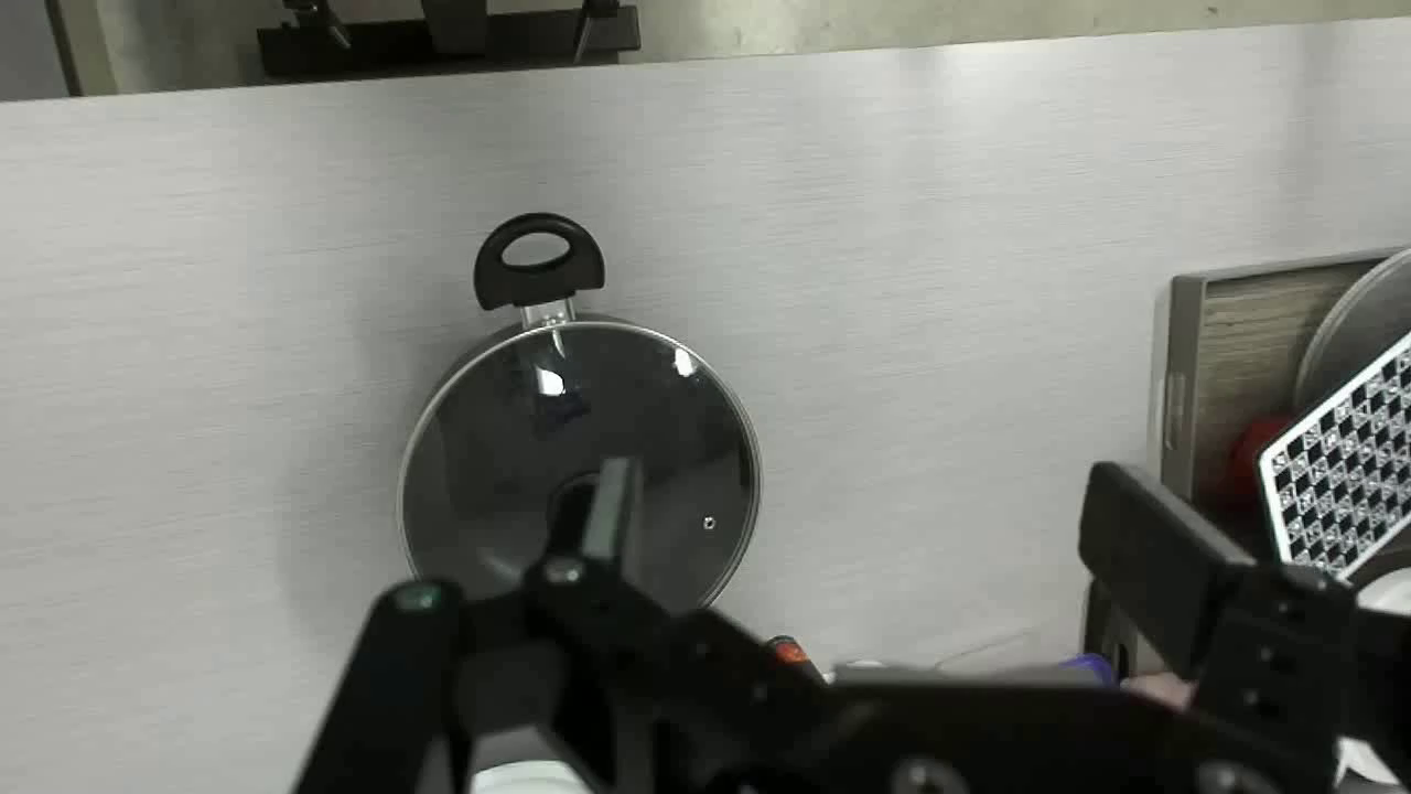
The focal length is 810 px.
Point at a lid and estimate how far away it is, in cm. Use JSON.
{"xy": [585, 393], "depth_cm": 55.8}
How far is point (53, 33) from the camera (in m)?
0.853
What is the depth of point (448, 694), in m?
0.093
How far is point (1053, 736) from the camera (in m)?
0.089
